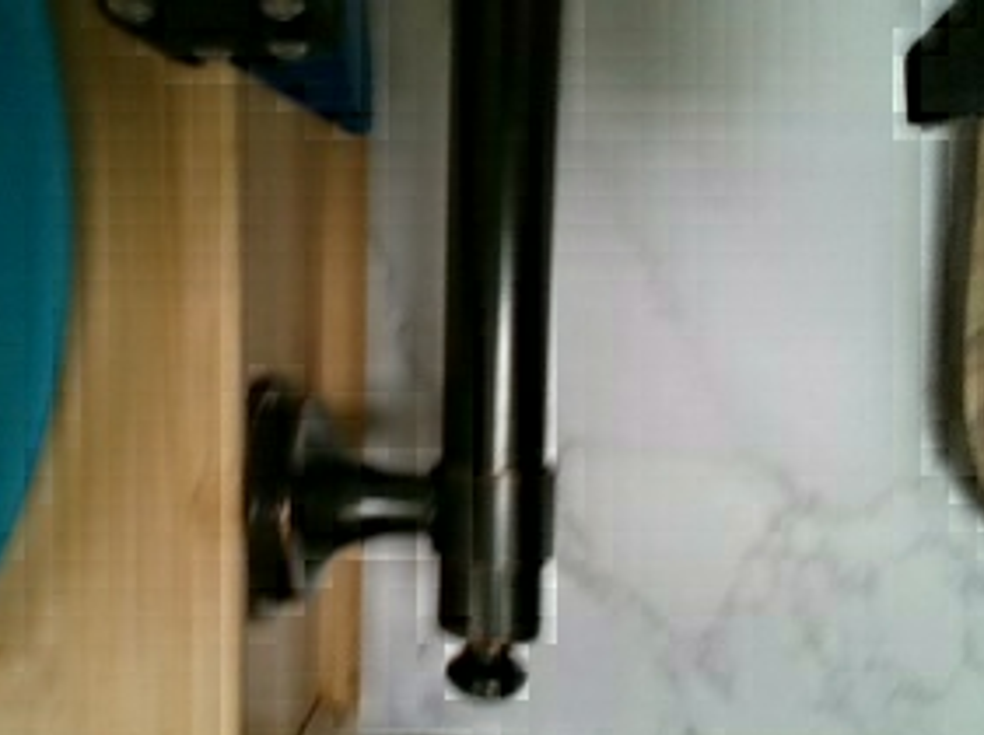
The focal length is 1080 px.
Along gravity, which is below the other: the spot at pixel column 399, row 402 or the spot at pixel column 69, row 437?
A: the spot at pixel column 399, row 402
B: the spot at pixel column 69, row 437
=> A
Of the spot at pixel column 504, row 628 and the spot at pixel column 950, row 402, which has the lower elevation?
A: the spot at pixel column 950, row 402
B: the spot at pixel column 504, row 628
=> A
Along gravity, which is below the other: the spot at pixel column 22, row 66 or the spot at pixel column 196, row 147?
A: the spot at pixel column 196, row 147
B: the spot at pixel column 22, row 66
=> A
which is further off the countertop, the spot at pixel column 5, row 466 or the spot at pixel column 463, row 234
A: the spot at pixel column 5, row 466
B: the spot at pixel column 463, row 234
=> A
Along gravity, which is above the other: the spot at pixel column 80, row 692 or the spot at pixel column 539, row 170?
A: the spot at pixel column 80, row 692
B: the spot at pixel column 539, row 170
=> A
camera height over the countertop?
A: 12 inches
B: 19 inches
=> A
